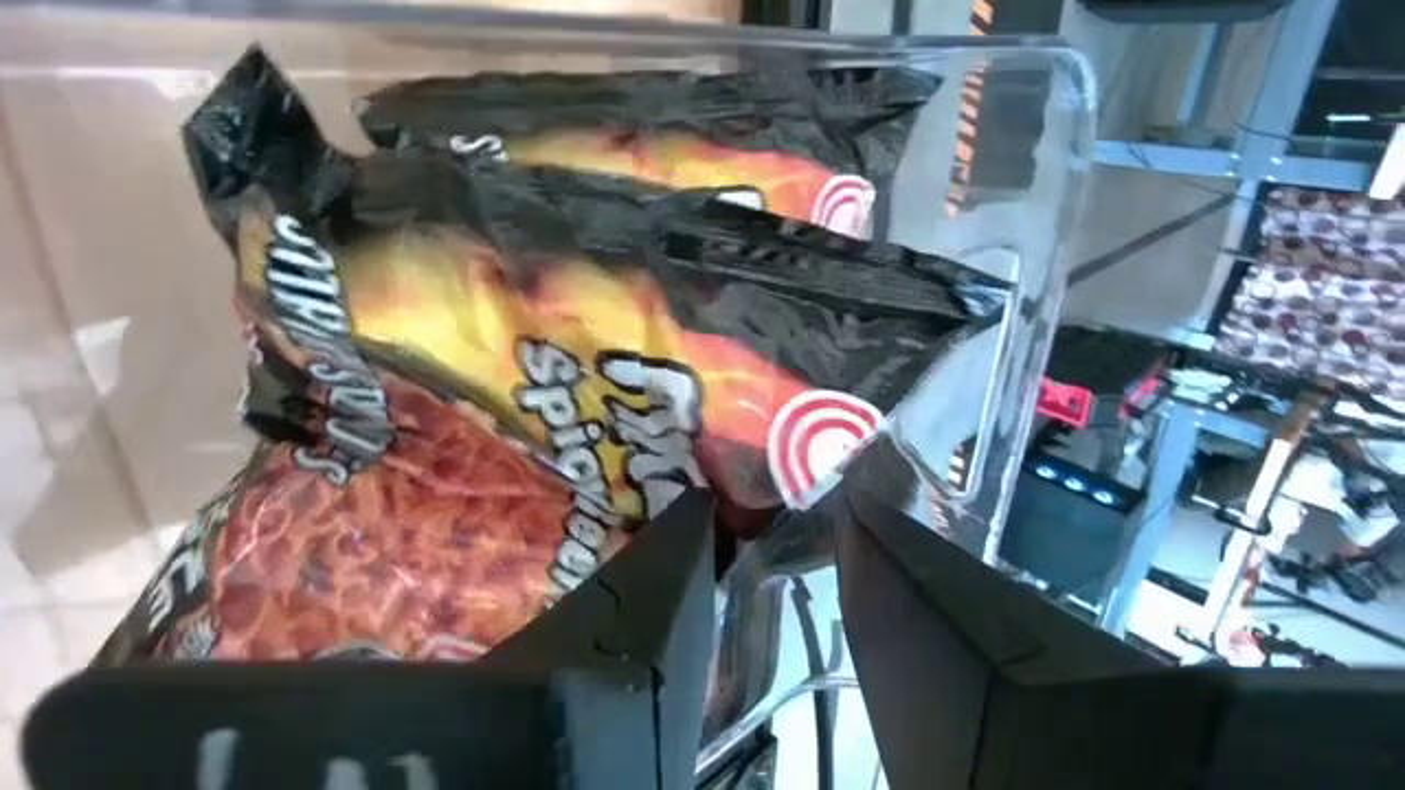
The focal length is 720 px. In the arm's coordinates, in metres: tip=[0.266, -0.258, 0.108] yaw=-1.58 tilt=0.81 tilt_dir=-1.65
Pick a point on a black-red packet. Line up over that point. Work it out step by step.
Black-red packet: pixel (552, 418)
Spot straight below the gripper: (416, 339)
Error right in the picture ≈ -0.019 m (measured in the arm's xy plane; from this camera angle, the point appears right of the landing spot)
Error up in the picture ≈ 0.014 m (measured in the arm's xy plane; from this camera angle, the point appears below the landing spot)
Picture right, in the arm's axes = (cos(yaw), sin(yaw)) = (cos(-1.58), sin(-1.58)) = (-0.009, -1.000)
Picture up, in the arm's axes = (-sin(yaw), cos(yaw)) = (1.000, -0.009)
Move = error right · picture right + error up · picture up = -0.019 · (-0.009, -1.000) + 0.014 · (1.000, -0.009) = (0.014, 0.019) m
Target = tip + move = (0.266, -0.258) + (0.014, 0.019) = (0.280, -0.239) m
Length of the move = √(0.014² + 0.019²) = 0.024 m
Lined up to begin with (within 0.02 m)? 0.024 ≥ 0.02, so no
